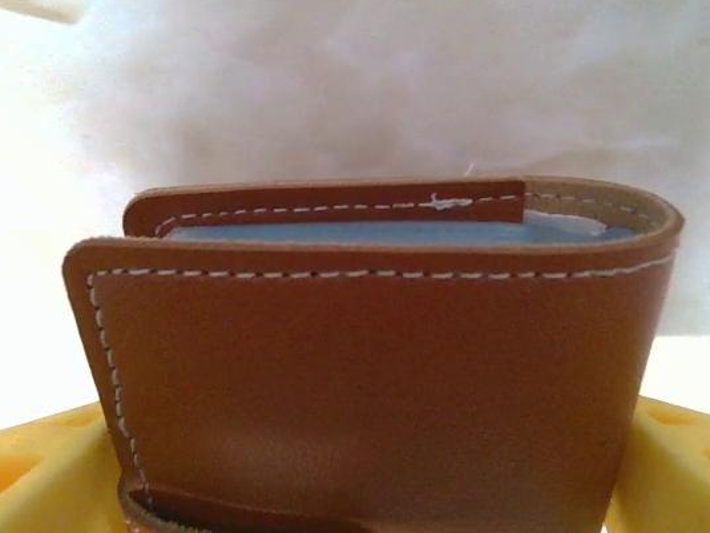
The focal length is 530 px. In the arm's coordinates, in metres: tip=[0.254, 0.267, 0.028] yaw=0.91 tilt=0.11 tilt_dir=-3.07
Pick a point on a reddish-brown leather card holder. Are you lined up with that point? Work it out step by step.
Reddish-brown leather card holder: at (360, 386)
Spot straight below the gripper: (374, 417)
Error right in the image ≈ -0.001 m
Error up in the image ≈ 0.024 m
Image right, in the arm's axes = (cos(yaw), sin(yaw)) = (cos(0.91), sin(0.91)) = (0.614, 0.790)
Image up, in the arm's axes = (-sin(yaw), cos(yaw)) = (-0.790, 0.614)
Move = error right × image right + error up × image up = -0.001 × (0.614, 0.790) + 0.024 × (-0.790, 0.614) = (-0.020, 0.014) m
New position = tip + move = (0.254, 0.267) + (-0.020, 0.014) = (0.234, 0.281) m
Distance to move = √((-0.020)² + 0.014²) = 0.024 m
Lined up (within 0.02 m)? 0.024 ≥ 0.02, so no
